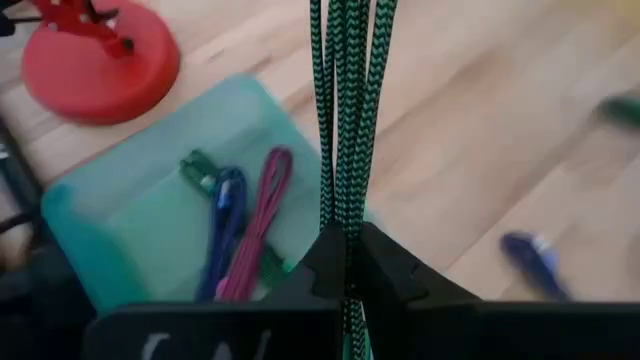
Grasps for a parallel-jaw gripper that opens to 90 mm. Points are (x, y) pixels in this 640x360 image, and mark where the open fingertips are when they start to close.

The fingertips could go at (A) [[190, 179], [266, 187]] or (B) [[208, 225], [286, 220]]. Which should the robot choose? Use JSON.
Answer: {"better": "B", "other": "too_narrow"}

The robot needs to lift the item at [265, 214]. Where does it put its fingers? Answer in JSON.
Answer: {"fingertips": [[203, 221], [290, 220]]}

